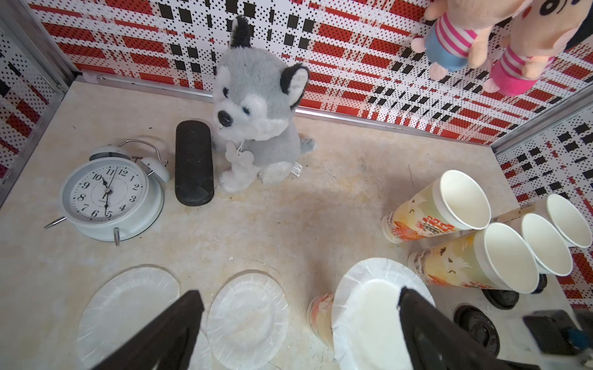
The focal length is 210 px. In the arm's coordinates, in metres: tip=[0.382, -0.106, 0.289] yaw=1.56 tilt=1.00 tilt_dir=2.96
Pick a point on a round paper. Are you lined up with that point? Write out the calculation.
Round paper: at (248, 316)
Going straight down, the gripper lands at: (254, 304)
Error right in the image: about -0.007 m
Error up in the image: about -0.016 m
Image right, in the arm's axes = (cos(yaw), sin(yaw)) = (cos(1.56), sin(1.56)) = (0.011, 1.000)
Image up, in the arm's axes = (-sin(yaw), cos(yaw)) = (-1.000, 0.011)
Move = error right * image right + error up * image up = -0.007 * (0.011, 1.000) + (-0.016) * (-1.000, 0.011) = (0.016, -0.007) m
Goal = tip + move = (0.382, -0.106) + (0.016, -0.007) = (0.398, -0.113) m
Distance to move = sqrt(0.016^2 + (-0.007)^2) = 0.017 m
Lined up (within 0.02 m)? 0.017 < 0.02, so yes
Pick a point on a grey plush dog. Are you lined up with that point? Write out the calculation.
Grey plush dog: at (258, 93)
Going straight down, the gripper lands at: (254, 304)
Error right in the image: about -0.031 m
Error up in the image: about 0.207 m
Image right, in the arm's axes = (cos(yaw), sin(yaw)) = (cos(1.56), sin(1.56)) = (0.011, 1.000)
Image up, in the arm's axes = (-sin(yaw), cos(yaw)) = (-1.000, 0.011)
Move = error right * image right + error up * image up = -0.031 * (0.011, 1.000) + 0.207 * (-1.000, 0.011) = (-0.207, -0.029) m
Goal = tip + move = (0.382, -0.106) + (-0.207, -0.029) = (0.175, -0.135) m
Distance to move = sqrt((-0.207)^2 + (-0.029)^2) = 0.209 m
Lined up (within 0.02 m)? 0.209 >= 0.02, so no
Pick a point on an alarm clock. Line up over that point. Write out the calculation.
Alarm clock: at (112, 194)
Going straight down, the gripper lands at: (254, 304)
Error right in the image: about -0.221 m
Error up in the image: about 0.131 m
Image right, in the arm's axes = (cos(yaw), sin(yaw)) = (cos(1.56), sin(1.56)) = (0.011, 1.000)
Image up, in the arm's axes = (-sin(yaw), cos(yaw)) = (-1.000, 0.011)
Move = error right * image right + error up * image up = -0.221 * (0.011, 1.000) + 0.131 * (-1.000, 0.011) = (-0.133, -0.220) m
Goal = tip + move = (0.382, -0.106) + (-0.133, -0.220) = (0.249, -0.326) m
Distance to move = sqrt((-0.133)^2 + (-0.220)^2) = 0.257 m
Already lined up (within 0.02 m)? 0.257 >= 0.02, so no
